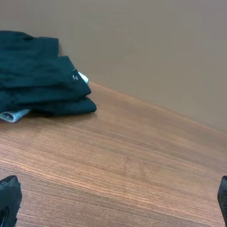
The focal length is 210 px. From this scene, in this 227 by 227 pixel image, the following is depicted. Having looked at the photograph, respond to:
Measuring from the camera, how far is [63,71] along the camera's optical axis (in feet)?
1.378

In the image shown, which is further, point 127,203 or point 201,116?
point 201,116

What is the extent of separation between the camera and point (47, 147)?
1.101 ft

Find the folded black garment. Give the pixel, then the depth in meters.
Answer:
(7, 69), 0.345 meters

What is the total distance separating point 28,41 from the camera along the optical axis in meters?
0.504

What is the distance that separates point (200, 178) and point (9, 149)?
361 millimetres

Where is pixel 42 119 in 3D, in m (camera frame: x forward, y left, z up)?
(0.391, 0.134, -0.011)

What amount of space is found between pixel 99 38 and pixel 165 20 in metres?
0.175

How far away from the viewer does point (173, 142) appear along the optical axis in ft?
1.635

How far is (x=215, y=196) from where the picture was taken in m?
0.384

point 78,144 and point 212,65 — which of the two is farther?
point 212,65

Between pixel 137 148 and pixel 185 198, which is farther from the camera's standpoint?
pixel 137 148

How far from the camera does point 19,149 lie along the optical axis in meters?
0.313

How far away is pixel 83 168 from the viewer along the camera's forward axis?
1.073ft

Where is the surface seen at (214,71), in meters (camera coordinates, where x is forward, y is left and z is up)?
(0.569, -0.286, 0.119)

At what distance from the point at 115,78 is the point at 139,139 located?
0.222 meters

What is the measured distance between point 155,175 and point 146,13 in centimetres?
38.5

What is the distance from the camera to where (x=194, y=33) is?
1.710 feet
